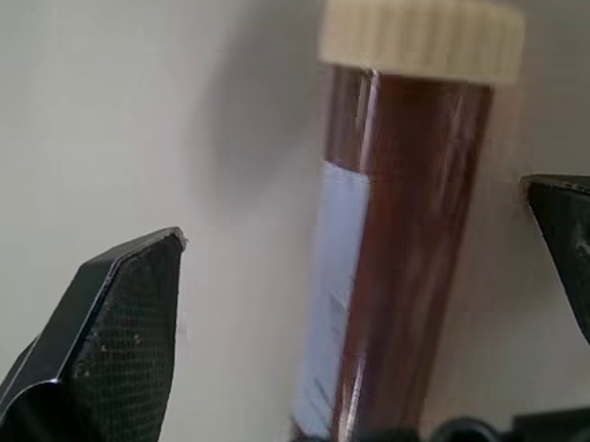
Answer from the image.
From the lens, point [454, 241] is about 10 centimetres away.
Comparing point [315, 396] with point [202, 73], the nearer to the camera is point [315, 396].
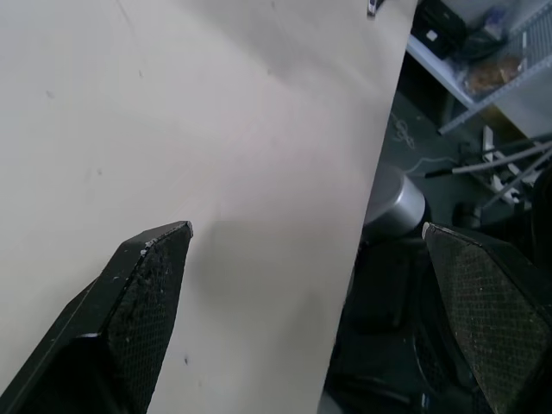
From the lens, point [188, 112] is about 14 centimetres away.
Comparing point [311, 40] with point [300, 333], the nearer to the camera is point [300, 333].
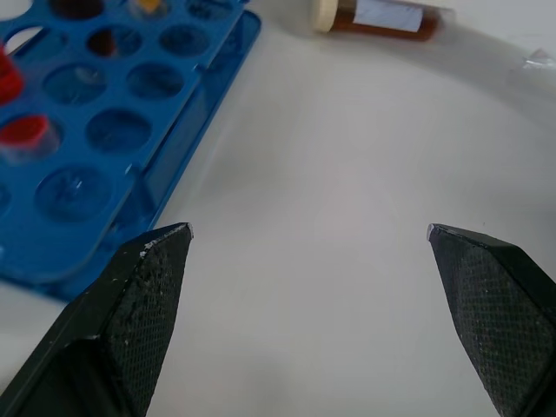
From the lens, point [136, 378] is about 6 centimetres away.
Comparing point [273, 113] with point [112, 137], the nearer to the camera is point [112, 137].
